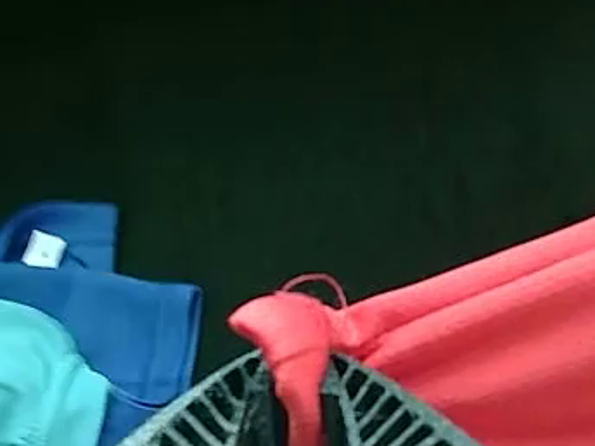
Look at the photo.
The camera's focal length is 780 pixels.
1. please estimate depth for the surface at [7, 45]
I'd estimate 47.2 centimetres.
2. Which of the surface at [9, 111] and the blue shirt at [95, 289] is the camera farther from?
Farther: the surface at [9, 111]
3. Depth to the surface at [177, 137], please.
42.7 centimetres.
